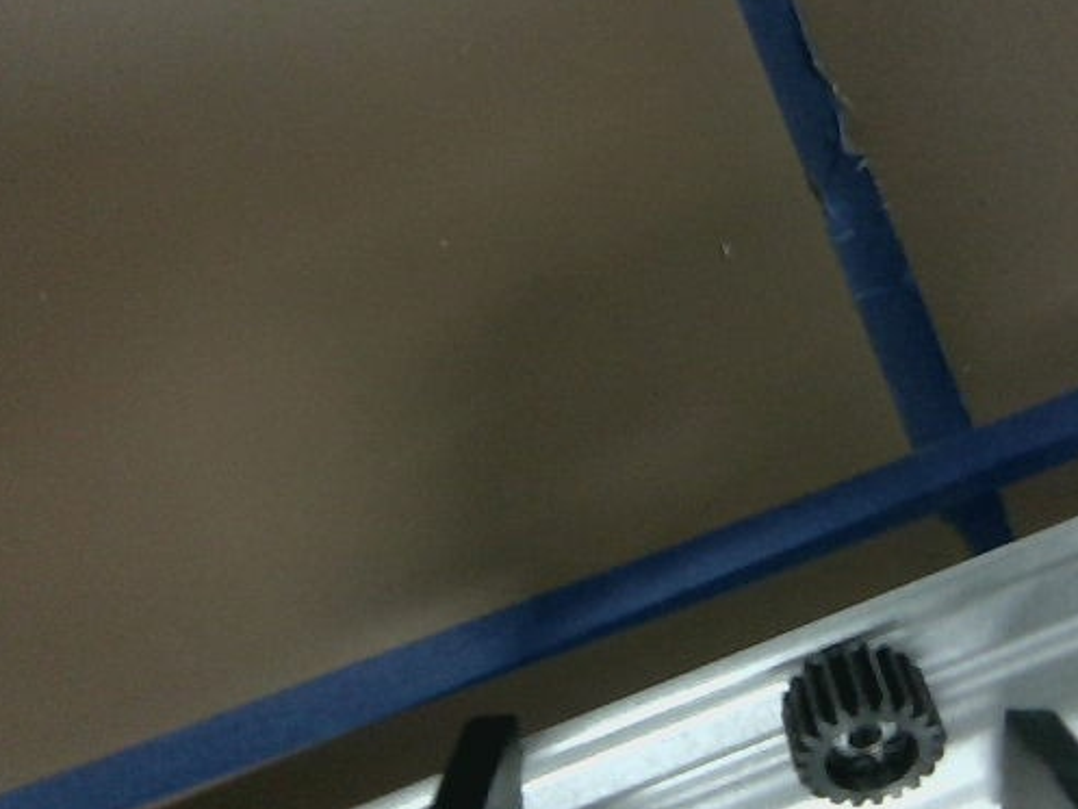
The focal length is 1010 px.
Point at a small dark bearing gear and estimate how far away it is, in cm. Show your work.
Location: (864, 729)
Opposite edges: (790, 749), (930, 695)
Apparent span = sqrt((930 - 790)^2 + (749 - 695)^2) = 150 px
Actual span ≈ 2.2 cm
Depth = focal length * actual span / apparent span = 1010 * 2.2 / 150 = 14.8 cm
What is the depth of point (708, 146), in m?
0.166
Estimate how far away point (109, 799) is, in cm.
17.1
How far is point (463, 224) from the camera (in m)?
0.169
